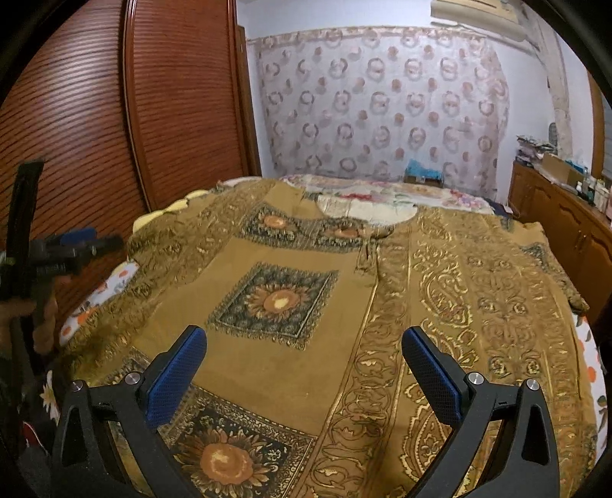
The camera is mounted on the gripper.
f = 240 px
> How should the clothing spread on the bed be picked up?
Grasp a bunched edge or a shoulder gently and lift slowly, so the fabric and its decoration don't snag or tear.
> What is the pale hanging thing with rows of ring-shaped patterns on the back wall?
It is a curtain.
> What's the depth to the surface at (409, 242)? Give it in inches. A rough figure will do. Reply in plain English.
13 inches, roughly.
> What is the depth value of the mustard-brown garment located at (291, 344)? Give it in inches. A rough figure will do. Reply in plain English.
The camera is 8 inches from the mustard-brown garment located at (291, 344).
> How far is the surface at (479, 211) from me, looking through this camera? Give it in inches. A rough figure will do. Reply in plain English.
Estimated at 39 inches.
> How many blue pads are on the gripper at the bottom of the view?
There are two blue pads on the gripper.
